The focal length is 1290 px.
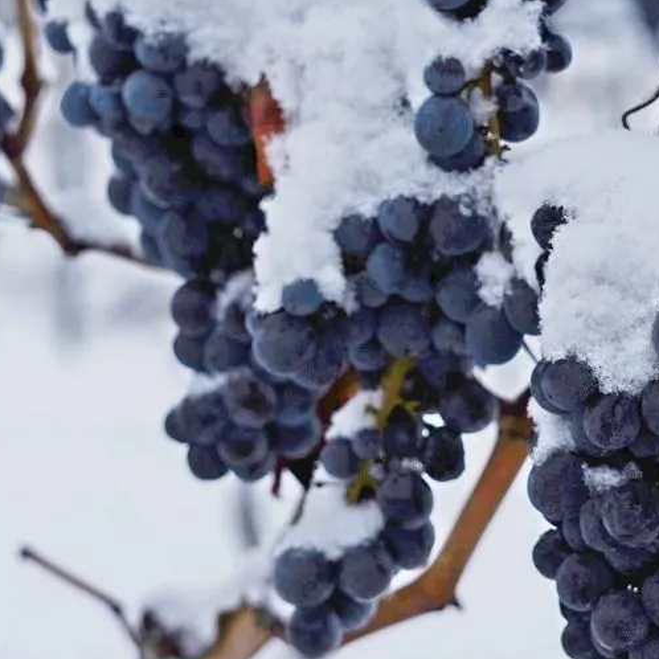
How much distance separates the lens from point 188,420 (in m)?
0.62

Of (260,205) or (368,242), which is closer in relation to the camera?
(368,242)

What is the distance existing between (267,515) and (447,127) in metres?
2.61

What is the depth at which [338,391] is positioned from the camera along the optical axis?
0.62m

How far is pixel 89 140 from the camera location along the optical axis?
4920 millimetres

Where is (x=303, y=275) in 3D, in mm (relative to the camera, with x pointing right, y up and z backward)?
(-10, 21, -504)

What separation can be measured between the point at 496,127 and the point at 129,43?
0.18 metres

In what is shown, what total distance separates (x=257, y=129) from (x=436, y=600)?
0.32 meters

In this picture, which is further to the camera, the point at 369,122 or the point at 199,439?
the point at 199,439

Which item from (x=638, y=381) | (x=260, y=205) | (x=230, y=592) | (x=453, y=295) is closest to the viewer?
(x=638, y=381)

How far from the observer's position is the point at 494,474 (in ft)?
2.15

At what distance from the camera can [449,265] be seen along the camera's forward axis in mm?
498

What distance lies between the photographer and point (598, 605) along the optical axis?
1.46ft

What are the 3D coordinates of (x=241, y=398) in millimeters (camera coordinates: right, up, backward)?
(-39, -31, -570)

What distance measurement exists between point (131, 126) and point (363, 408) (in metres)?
0.17

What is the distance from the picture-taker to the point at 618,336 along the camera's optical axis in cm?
42

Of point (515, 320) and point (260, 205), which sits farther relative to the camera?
point (260, 205)

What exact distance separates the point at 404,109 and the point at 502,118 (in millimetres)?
39

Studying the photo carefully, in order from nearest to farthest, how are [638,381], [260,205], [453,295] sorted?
[638,381]
[453,295]
[260,205]

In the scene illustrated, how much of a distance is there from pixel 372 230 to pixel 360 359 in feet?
0.18

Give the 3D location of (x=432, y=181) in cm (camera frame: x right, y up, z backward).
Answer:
(4, 6, -49)

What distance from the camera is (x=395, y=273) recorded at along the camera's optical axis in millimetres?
495

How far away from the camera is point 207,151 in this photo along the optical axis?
57 centimetres
